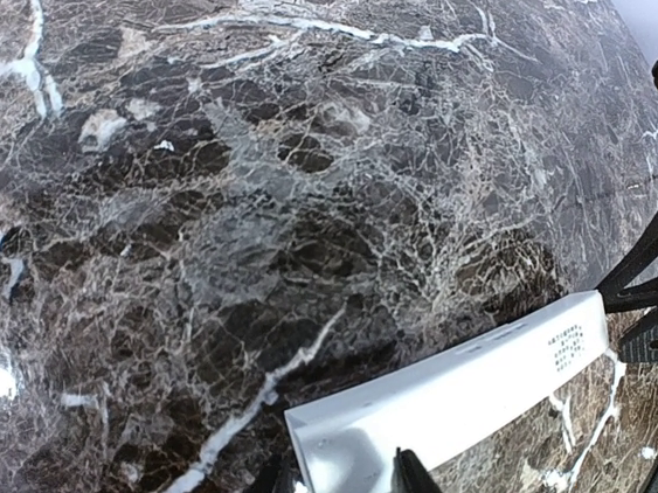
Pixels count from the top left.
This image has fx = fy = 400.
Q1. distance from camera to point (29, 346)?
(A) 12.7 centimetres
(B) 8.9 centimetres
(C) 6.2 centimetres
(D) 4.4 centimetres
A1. B

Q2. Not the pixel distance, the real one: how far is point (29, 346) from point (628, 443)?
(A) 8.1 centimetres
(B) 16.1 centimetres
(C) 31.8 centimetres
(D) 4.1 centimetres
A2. C

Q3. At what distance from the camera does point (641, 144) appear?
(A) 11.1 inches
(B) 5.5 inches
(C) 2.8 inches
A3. A

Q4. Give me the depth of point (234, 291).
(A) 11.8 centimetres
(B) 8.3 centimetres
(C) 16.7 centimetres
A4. A

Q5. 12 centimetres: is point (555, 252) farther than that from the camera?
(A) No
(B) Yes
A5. B

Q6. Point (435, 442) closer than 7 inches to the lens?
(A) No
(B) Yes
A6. B

